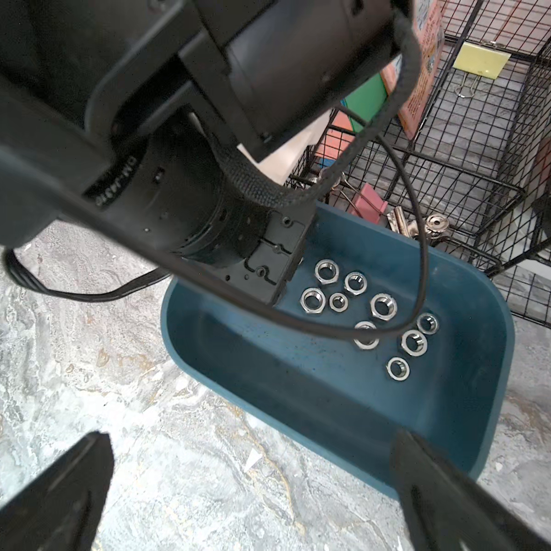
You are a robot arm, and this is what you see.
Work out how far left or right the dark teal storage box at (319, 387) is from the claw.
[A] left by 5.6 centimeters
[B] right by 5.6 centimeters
[B]

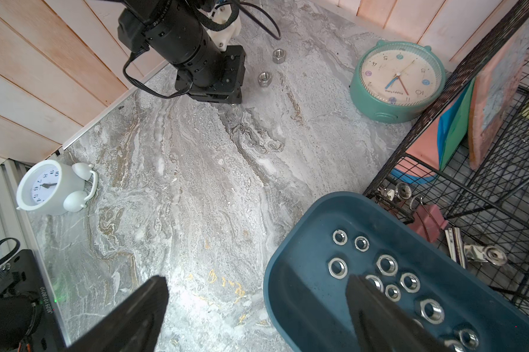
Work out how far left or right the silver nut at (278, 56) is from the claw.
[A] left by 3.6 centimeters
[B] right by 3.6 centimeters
[B]

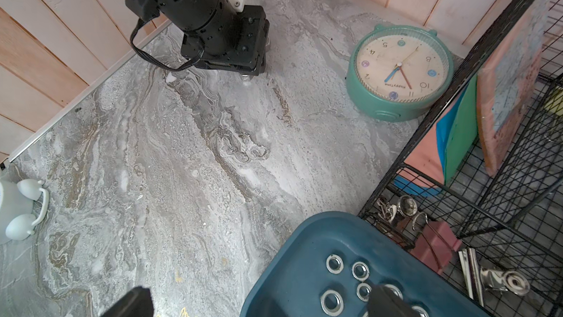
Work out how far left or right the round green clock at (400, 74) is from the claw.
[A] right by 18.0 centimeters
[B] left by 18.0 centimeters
[A]

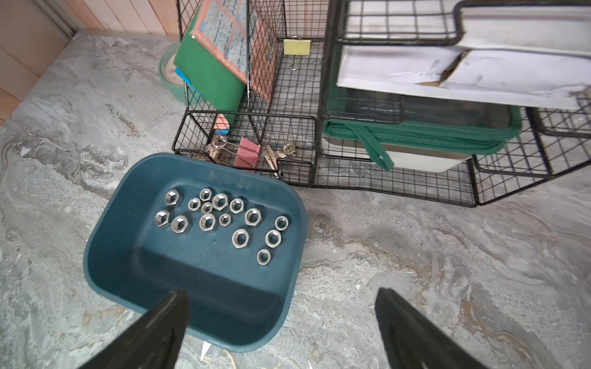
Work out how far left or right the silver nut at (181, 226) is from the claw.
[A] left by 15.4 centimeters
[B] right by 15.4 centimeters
[A]

